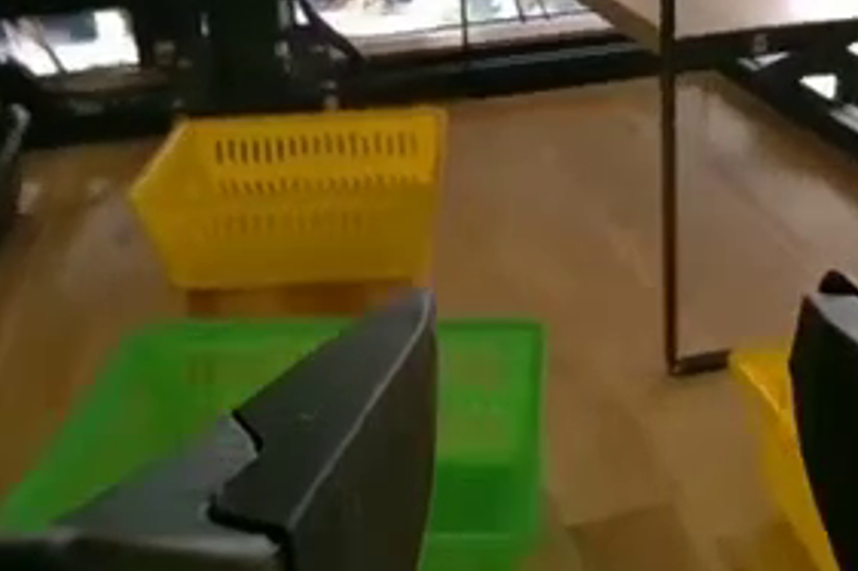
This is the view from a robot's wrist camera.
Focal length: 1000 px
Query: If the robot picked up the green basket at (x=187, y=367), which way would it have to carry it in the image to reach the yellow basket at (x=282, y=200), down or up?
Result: up
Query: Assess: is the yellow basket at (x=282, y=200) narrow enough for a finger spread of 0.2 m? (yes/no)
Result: Yes.
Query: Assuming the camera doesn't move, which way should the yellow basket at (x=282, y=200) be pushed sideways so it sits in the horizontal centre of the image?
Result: right
